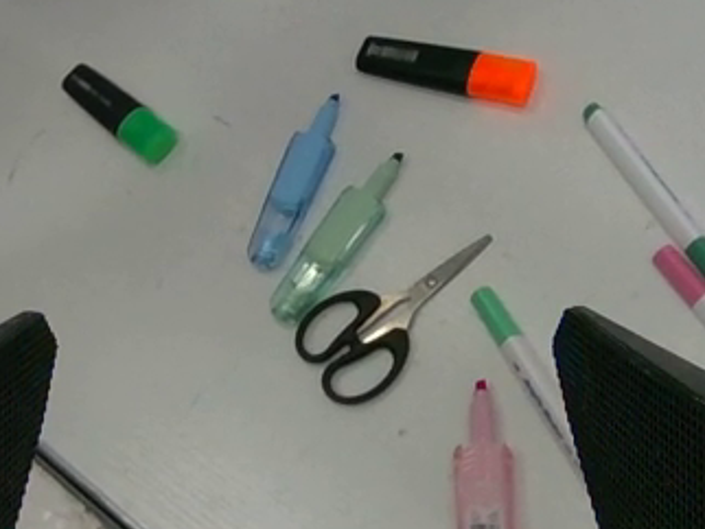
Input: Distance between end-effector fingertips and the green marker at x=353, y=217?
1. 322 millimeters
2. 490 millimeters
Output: 1. 322 millimeters
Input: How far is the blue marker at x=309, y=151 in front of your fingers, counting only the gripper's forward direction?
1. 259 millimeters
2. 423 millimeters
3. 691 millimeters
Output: 1. 259 millimeters
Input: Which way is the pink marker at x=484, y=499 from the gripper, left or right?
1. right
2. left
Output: 1. right
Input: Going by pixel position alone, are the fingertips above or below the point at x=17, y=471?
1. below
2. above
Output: 2. above
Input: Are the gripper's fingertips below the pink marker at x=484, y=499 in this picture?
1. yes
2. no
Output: 2. no
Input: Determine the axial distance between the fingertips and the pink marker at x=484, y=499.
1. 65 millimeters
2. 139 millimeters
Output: 1. 65 millimeters
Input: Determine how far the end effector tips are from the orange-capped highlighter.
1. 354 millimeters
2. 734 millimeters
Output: 1. 354 millimeters
